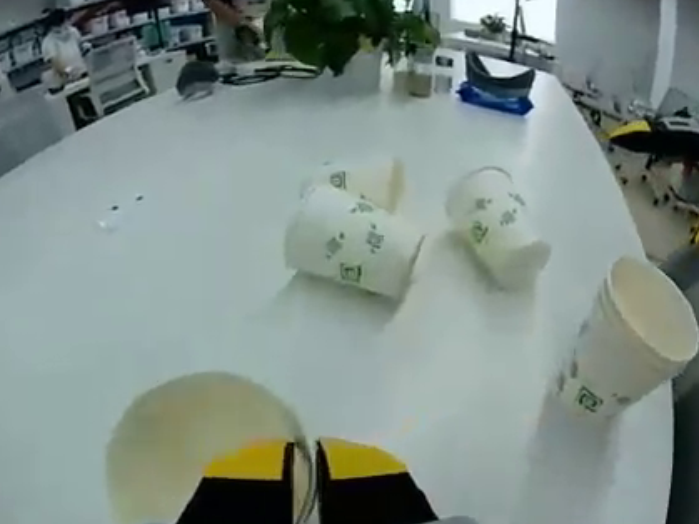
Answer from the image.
### A time-of-flight sensor at the camera times light round trips. Which gives the shorter round trip: the paper cup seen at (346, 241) or the plant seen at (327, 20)?
the paper cup

### Assuming identical actual sizes, which would cover more pixels: the paper cup or the plant?
the paper cup

